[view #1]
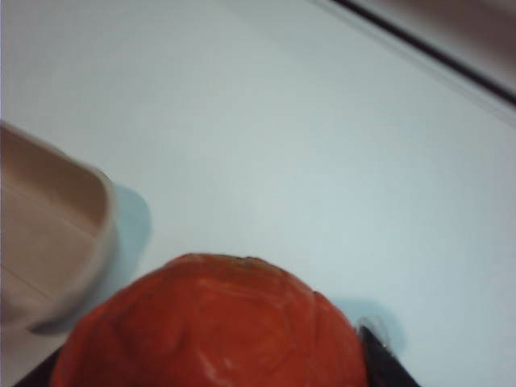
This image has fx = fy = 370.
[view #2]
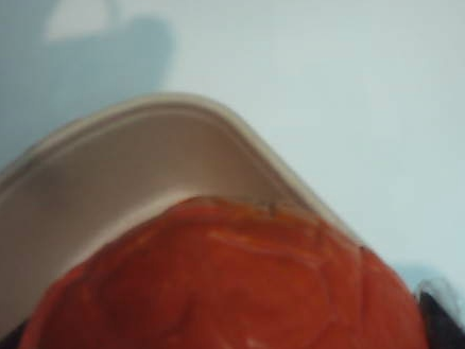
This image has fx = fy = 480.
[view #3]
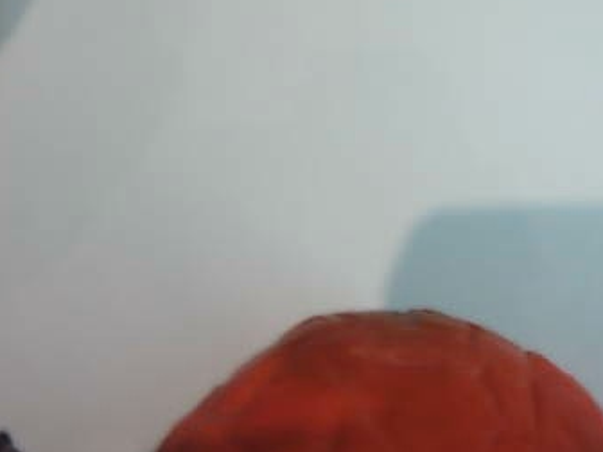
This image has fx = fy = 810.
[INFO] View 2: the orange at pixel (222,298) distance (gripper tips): 1.2 inches
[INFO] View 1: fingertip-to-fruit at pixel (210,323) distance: 1.2 inches
